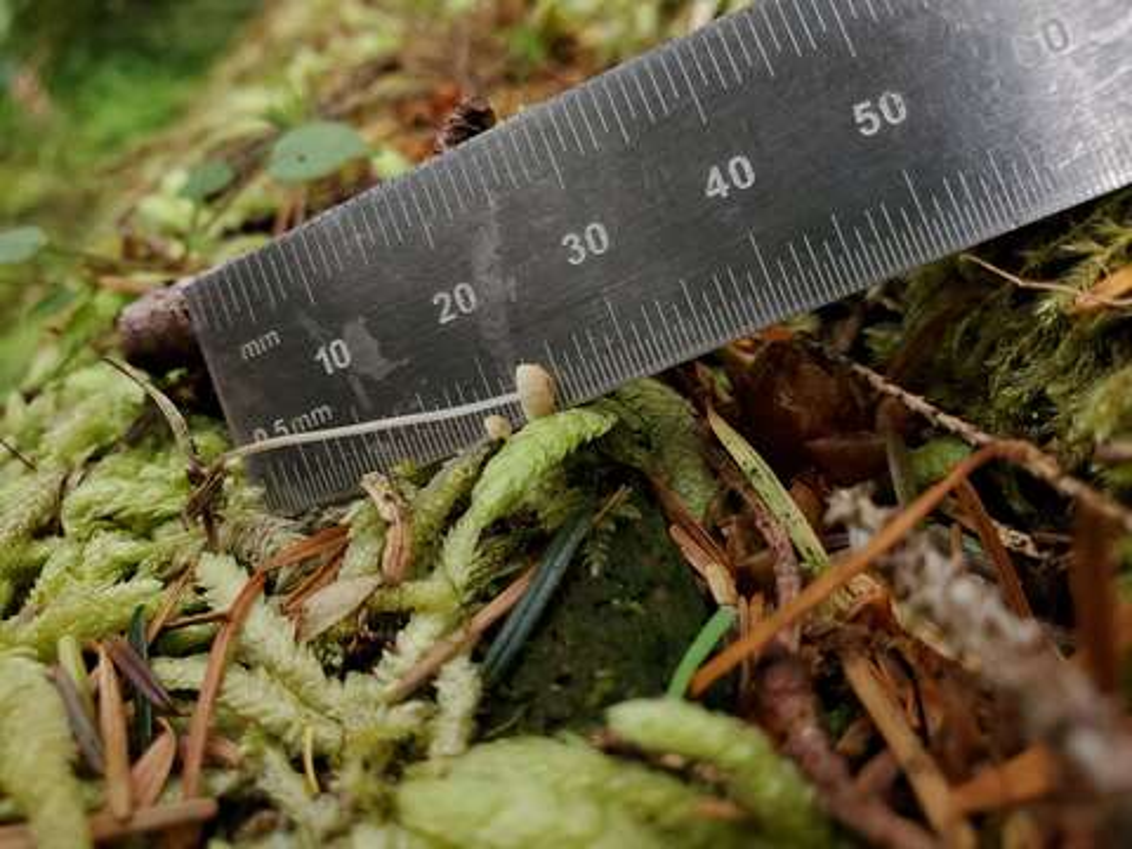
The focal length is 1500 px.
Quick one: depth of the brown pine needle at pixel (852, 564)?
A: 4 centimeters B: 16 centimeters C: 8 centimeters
C
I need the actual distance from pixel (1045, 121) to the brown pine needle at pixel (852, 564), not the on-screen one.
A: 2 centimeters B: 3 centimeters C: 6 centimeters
B
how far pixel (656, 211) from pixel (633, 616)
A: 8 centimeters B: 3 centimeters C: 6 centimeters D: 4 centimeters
B
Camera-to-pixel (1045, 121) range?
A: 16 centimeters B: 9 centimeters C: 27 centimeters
B
